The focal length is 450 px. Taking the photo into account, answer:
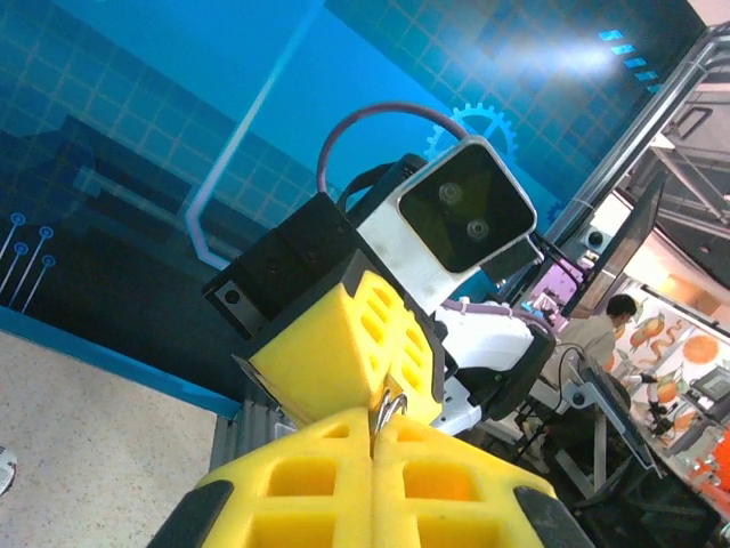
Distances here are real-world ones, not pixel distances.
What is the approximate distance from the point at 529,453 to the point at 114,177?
364.0 centimetres

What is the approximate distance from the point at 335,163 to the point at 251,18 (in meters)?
0.215

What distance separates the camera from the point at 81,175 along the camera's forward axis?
600 millimetres

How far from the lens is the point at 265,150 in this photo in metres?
0.633

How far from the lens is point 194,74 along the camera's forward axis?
57.9 centimetres

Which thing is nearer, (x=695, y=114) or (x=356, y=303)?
(x=356, y=303)

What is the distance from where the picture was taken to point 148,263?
0.663m

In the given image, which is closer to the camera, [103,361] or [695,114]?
[103,361]

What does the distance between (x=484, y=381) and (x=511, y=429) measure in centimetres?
94.0

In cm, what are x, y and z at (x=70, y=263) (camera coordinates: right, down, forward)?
(-43.0, -1.5, 64.1)

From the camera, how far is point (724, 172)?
410.5 centimetres

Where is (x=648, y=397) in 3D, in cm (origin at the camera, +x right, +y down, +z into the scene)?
(247.7, 108.7, 384.0)

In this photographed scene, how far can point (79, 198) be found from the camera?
2.004 feet

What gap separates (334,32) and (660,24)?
19.68 inches

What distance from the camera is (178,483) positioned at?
561 millimetres

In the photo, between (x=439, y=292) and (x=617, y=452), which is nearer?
(x=439, y=292)

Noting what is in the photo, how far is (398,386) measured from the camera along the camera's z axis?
0.383 ft
